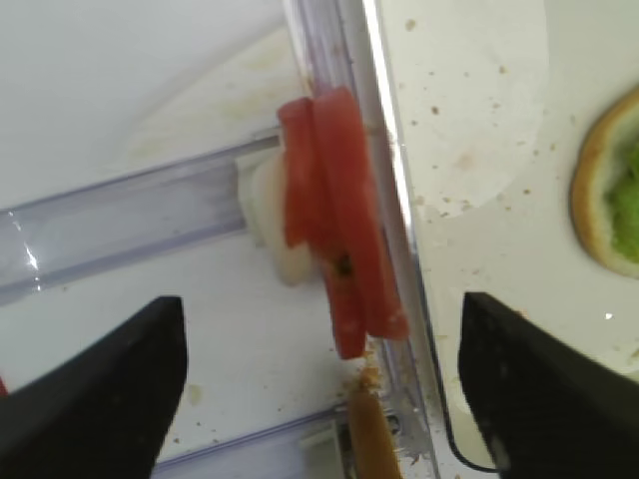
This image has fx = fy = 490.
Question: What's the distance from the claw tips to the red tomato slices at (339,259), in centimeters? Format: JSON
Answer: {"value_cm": 3.2}

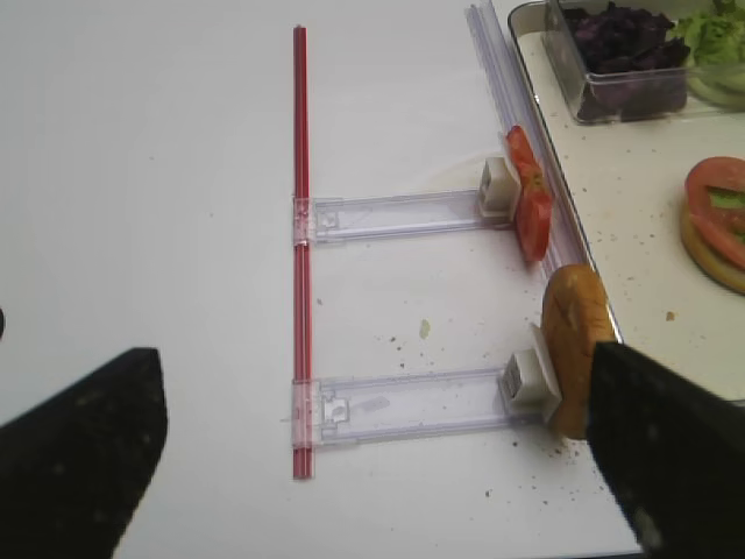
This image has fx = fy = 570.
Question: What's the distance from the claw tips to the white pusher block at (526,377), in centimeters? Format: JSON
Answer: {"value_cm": 19.3}

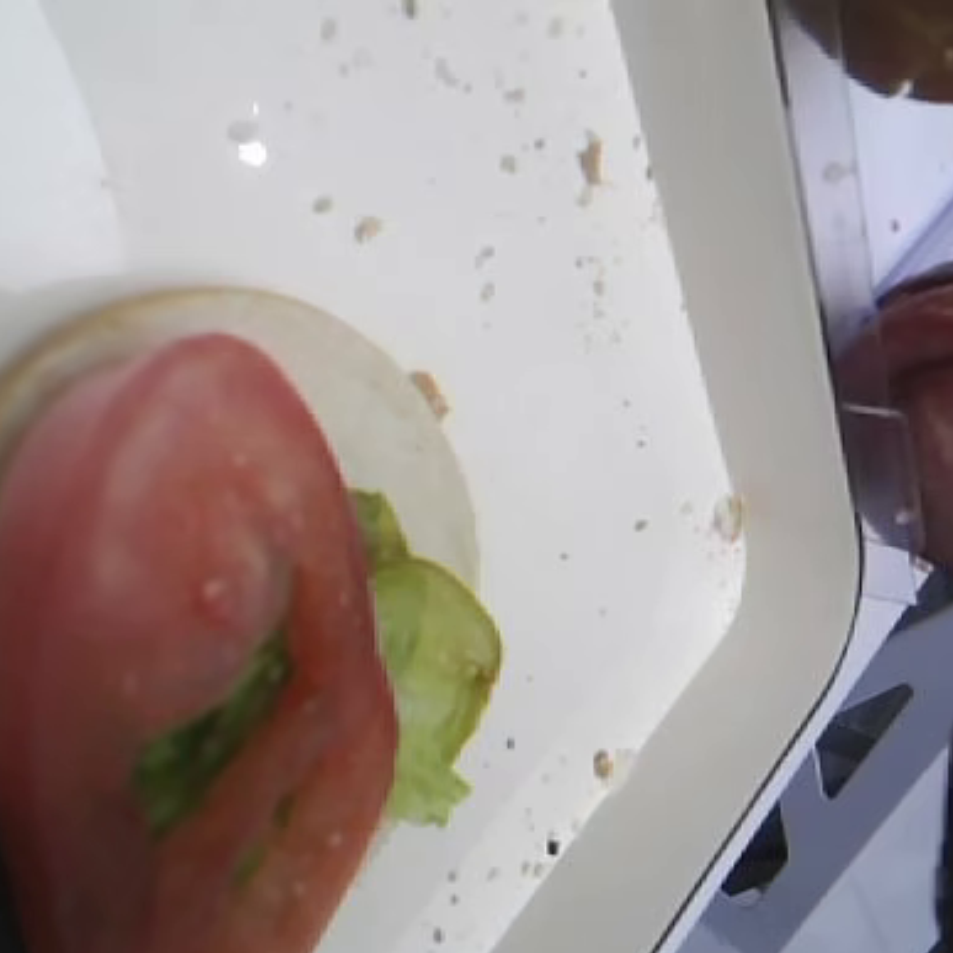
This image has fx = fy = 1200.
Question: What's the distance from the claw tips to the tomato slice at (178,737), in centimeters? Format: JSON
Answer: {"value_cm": 3.3}

